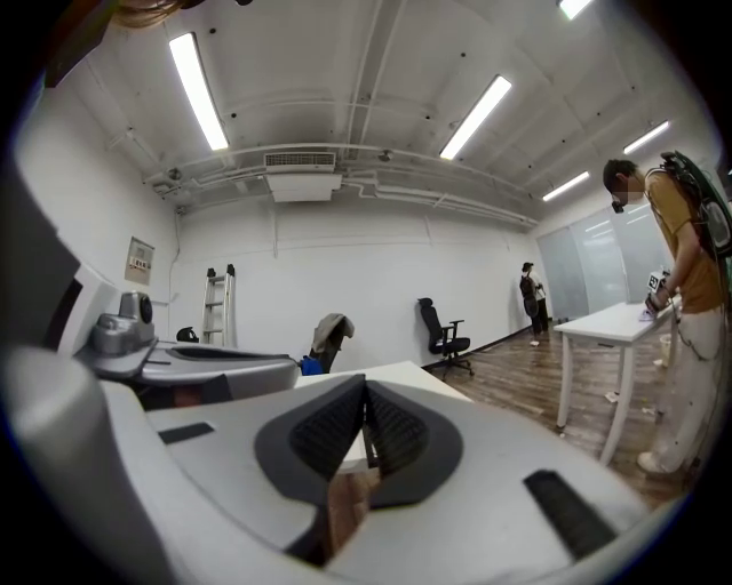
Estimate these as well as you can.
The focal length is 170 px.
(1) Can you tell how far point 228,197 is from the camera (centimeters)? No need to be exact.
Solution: Roughly 217 cm from the viewpoint.
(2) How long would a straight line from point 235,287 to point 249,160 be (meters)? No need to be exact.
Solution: Approximately 1.91 m.
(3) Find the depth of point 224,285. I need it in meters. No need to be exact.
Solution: Estimated at 1.90 m.
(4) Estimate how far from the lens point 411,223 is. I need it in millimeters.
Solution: The depth is 2934 mm.
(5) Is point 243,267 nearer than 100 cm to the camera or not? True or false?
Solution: False
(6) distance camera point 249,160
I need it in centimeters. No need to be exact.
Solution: 192 cm from the camera.
